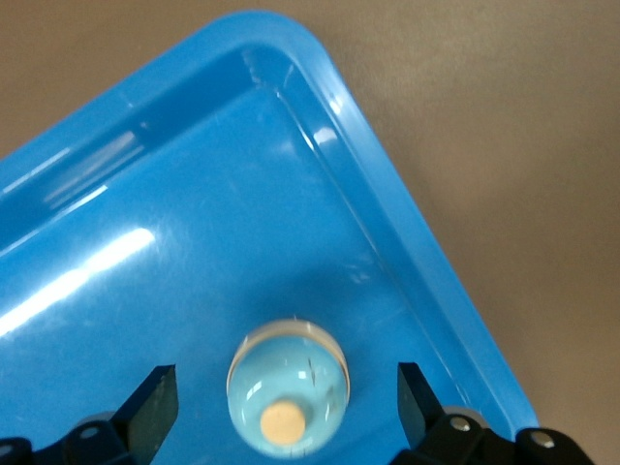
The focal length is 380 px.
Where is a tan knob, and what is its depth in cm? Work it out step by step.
Position in the image: (283, 420)
Endpoints: (283, 400), (283, 445)
Apparent size = 445 - 400 = 45 px
Real size ≈ 2.2 cm
Depth = focal length × real size / apparent size = 380 × 2.2 / 45 = 18.6 cm
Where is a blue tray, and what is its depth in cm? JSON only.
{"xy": [220, 198], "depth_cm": 19.2}
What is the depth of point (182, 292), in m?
0.199
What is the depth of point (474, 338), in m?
0.170
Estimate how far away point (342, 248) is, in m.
0.196
